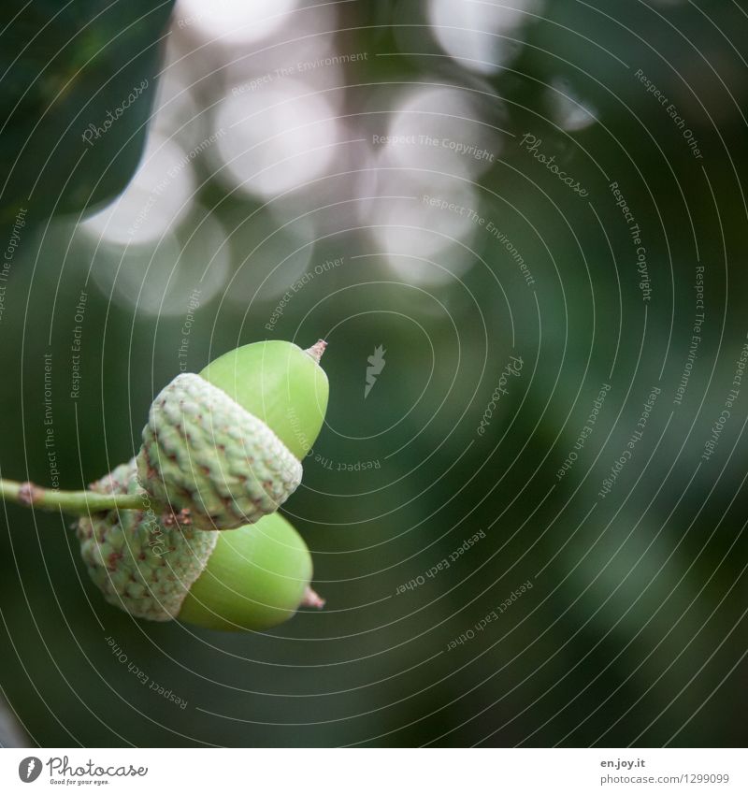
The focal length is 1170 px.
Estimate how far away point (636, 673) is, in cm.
18.6
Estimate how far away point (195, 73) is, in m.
0.178
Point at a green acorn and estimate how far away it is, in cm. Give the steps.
Position in the image: (195, 565)
Opposite edges: (79, 539), (323, 602)
Span in pixels = sqrt((323 - 79)^2 + (602 - 539)^2) = 252 px
Actual span ≈ 2.9 cm
Distance from the camera = focal length * actual span / span in pixels = 1170 * 2.9 / 252 = 13.5 cm
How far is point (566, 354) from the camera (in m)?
0.185
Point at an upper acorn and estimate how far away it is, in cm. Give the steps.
Position in the image: (235, 434)
Opposite edges: (162, 503), (323, 348)
Span in pixels = sqrt((323 - 162)^2 + (503 - 348)^2) = 223 px
Actual span ≈ 2.4 cm
Distance from the camera = focal length * actual span / span in pixels = 1170 * 2.4 / 223 = 12.6 cm
